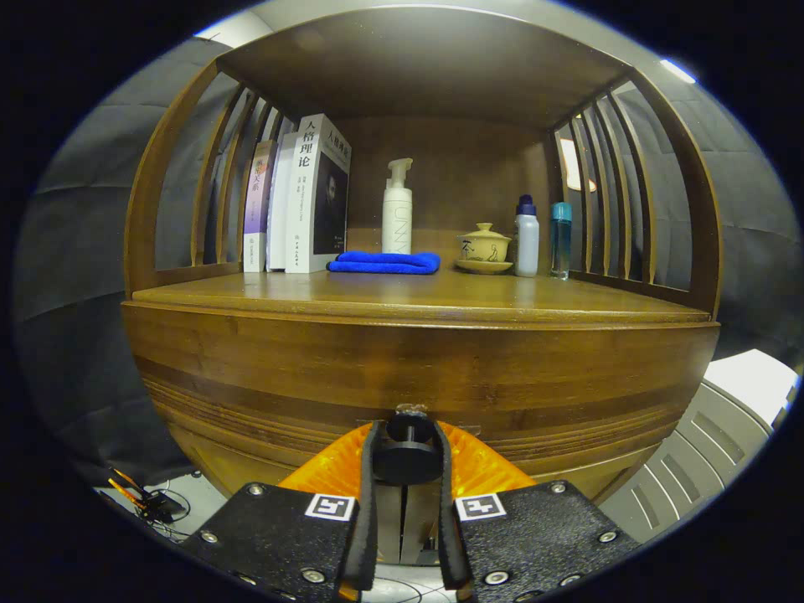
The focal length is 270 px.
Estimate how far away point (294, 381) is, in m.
0.147
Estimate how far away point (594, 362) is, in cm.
13.6
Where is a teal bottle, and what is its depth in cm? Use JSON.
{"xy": [561, 239], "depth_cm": 38.1}
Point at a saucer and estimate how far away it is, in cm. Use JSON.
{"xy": [484, 268], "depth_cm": 37.3}
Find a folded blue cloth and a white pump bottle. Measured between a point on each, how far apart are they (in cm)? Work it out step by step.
Folded blue cloth: pixel (384, 261), depth ≈ 34.9 cm
White pump bottle: pixel (397, 209), depth ≈ 36.7 cm
Gap in the image plane ≈ 9.4 cm
Depth gap = 36.7 − 34.9 = 1.8 cm
Total distance = √(gap in the image plane² + depth gap²) = √(9.4² + 1.8²) = 9.6 cm
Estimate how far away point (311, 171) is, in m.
0.291
